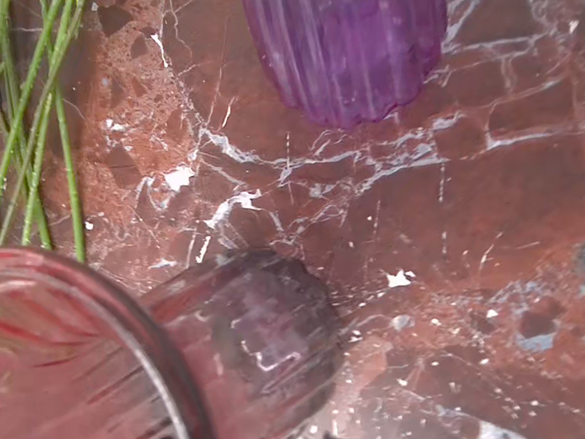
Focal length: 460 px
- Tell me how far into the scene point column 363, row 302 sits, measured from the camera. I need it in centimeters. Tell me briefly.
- Its depth is about 29 cm.
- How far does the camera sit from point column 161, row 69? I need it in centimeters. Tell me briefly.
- About 33 cm.
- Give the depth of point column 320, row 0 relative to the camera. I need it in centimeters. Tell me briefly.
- About 17 cm from the camera.
